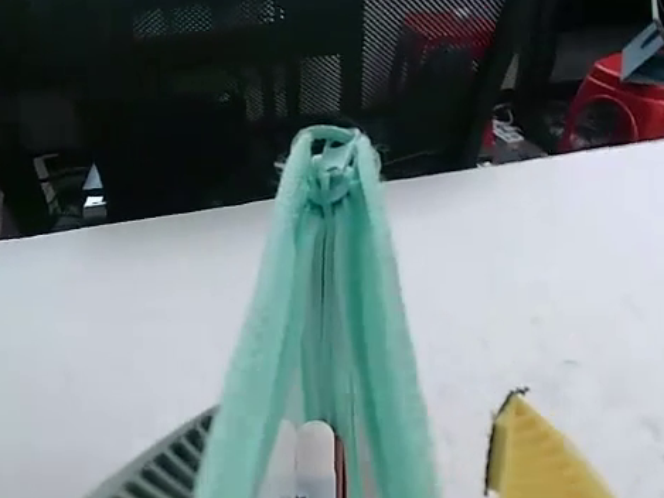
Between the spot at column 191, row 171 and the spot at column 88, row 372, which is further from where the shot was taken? The spot at column 191, row 171.
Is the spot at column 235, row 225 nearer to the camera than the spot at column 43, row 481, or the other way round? The spot at column 43, row 481.
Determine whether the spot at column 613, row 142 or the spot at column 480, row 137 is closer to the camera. The spot at column 480, row 137.
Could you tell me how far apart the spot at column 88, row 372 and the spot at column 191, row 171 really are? About 32.4 centimetres.
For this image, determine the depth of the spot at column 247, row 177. About 67.6 centimetres.
